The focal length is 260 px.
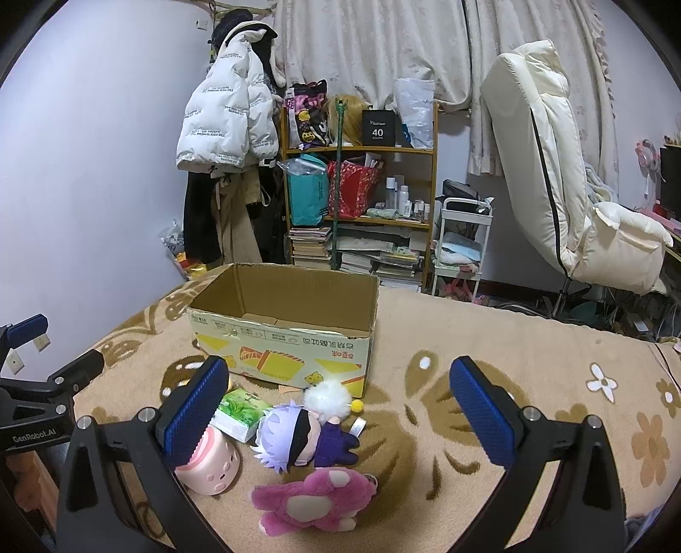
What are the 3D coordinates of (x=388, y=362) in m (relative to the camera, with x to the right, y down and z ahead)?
(0.075, 0.121, 0.383)

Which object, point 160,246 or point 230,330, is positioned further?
point 160,246

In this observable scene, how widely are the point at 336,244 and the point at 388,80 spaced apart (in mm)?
839

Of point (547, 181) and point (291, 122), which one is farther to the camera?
point (291, 122)

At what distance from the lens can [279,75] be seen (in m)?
1.021

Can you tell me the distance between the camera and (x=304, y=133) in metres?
1.029

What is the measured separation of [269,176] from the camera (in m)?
1.267

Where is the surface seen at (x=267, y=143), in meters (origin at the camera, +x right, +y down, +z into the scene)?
(-0.309, -0.599, 0.989)

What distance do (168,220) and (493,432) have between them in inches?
58.46

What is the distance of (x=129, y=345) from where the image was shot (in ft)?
1.300

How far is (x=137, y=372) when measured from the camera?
32.7 centimetres

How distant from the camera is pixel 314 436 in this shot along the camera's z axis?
24.4 centimetres

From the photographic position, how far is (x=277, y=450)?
0.735ft

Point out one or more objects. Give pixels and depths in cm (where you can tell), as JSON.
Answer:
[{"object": "magenta bear", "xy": [315, 502], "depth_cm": 17.1}, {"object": "open cardboard box", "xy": [285, 323]}, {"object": "cluttered shelf", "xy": [361, 204], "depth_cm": 113.2}, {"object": "green tissue pack", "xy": [240, 410], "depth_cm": 24.1}, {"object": "pink swirl plush", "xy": [208, 466], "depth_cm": 18.2}, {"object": "cream recliner", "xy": [566, 183]}]

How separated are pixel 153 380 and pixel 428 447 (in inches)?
16.10

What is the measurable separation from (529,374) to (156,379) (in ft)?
1.966

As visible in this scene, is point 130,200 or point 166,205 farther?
point 166,205

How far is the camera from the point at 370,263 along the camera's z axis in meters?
1.245
